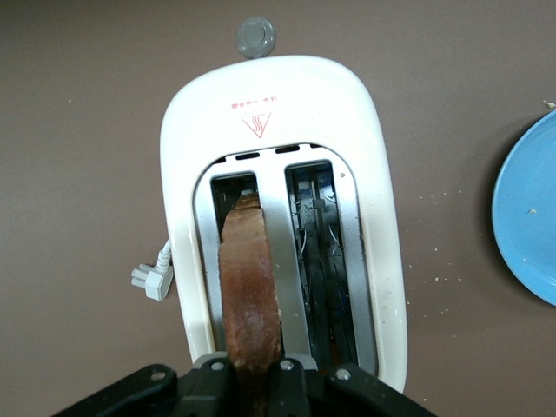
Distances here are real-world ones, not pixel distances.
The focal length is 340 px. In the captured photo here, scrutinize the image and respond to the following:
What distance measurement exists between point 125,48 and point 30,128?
0.13 m

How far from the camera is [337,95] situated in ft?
0.57

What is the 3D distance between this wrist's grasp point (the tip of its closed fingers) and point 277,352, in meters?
0.05

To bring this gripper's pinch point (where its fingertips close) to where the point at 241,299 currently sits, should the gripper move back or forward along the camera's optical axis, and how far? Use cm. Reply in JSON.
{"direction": "back", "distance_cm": 4.6}

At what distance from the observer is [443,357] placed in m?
0.34

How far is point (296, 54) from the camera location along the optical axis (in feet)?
1.07

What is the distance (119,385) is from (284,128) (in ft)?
0.43

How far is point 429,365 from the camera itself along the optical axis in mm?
342

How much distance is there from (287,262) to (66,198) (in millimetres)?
294

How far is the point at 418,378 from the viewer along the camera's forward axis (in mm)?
345

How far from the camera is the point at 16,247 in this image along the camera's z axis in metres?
0.37

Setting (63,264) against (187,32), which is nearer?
(187,32)

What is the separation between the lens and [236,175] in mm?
186

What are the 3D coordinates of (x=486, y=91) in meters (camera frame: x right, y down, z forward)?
(0.194, -0.114, 0.315)

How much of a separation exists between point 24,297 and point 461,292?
468mm

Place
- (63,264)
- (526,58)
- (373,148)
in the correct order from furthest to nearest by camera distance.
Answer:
(63,264), (526,58), (373,148)

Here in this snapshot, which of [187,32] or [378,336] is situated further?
[187,32]

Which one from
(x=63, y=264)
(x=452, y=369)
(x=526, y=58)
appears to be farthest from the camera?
(x=63, y=264)

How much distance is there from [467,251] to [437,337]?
9.3 centimetres

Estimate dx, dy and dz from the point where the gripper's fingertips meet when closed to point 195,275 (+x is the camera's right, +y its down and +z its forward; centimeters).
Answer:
(-3.7, -2.7, 2.2)

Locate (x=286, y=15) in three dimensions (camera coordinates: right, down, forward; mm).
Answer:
(5, -192, 325)

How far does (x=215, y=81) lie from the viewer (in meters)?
0.18

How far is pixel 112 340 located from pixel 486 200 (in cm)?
41.6

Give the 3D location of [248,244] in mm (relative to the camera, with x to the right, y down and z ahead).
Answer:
(-12, 12, 128)

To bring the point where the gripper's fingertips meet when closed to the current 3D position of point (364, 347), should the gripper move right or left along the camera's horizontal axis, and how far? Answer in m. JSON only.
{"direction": "right", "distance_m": 0.056}

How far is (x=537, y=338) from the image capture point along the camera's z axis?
33.1 centimetres

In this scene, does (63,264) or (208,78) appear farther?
(63,264)
